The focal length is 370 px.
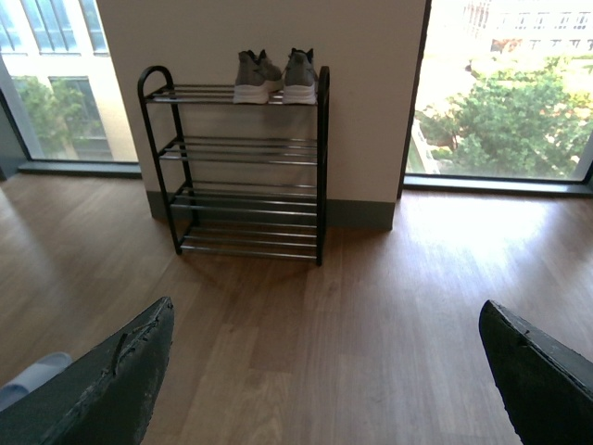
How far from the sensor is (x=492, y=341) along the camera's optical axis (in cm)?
9.3

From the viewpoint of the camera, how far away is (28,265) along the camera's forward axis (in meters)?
1.182

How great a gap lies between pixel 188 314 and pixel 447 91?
1.261 meters

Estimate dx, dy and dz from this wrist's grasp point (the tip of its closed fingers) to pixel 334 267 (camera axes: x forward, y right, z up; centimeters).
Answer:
(107.1, 11.3, -10.6)

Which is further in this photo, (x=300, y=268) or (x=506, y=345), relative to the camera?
(x=300, y=268)

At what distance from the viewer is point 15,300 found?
41.53 inches

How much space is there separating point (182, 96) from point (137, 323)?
1167 millimetres

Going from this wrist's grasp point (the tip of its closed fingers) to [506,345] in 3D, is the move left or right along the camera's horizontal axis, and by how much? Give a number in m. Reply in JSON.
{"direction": "right", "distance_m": 0.042}

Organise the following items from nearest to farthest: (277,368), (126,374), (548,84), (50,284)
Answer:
(126,374) → (277,368) → (50,284) → (548,84)

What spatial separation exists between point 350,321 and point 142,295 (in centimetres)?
60.2

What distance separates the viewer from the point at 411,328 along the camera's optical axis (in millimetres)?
969

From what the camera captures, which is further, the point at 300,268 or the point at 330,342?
the point at 300,268

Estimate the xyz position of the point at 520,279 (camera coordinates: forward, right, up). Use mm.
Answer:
(1122, 686, -162)

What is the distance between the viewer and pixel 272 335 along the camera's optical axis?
0.951m

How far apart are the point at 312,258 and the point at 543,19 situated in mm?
1170

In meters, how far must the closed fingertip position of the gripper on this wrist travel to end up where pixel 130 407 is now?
0.051

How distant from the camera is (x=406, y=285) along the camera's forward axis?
1103 millimetres

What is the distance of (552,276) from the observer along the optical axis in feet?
3.707

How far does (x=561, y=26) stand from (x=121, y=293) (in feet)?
5.635

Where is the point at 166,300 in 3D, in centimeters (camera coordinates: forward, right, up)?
(9.7, -3.4, -1.9)

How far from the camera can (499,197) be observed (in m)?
1.555

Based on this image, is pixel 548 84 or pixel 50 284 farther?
pixel 548 84

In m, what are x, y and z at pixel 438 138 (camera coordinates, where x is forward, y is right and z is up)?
(1.549, 0.599, 0.372)

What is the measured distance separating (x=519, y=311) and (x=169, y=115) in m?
1.211

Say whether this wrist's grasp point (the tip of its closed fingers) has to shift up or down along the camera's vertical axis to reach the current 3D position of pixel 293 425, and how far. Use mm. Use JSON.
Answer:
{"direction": "down", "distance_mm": 391}

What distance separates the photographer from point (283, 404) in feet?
2.626

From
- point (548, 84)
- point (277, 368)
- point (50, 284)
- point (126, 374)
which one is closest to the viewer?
point (126, 374)
